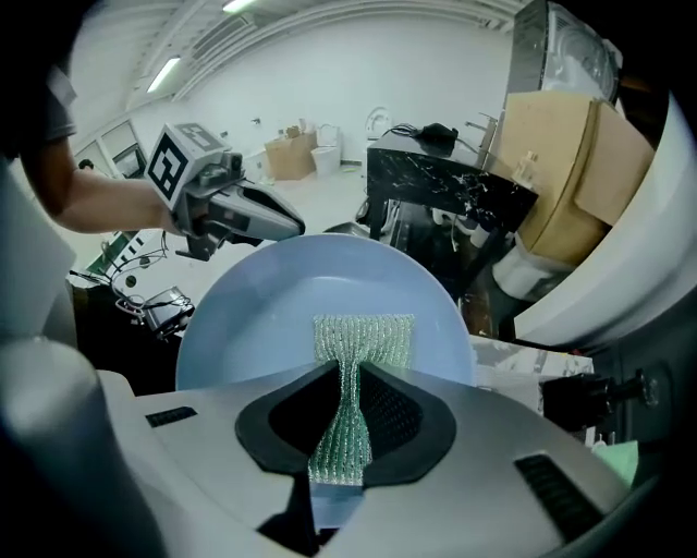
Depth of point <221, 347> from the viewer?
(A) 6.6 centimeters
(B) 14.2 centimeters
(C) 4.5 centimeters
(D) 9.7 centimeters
(B)
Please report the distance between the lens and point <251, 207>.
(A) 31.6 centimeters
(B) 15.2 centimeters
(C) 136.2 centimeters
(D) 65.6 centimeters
(B)
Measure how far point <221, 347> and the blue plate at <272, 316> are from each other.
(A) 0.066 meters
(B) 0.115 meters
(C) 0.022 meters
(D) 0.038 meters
(A)
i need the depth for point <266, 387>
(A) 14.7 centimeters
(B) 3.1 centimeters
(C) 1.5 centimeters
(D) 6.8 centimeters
(D)
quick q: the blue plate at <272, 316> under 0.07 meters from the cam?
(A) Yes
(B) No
(B)
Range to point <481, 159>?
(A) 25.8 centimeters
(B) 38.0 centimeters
(B)
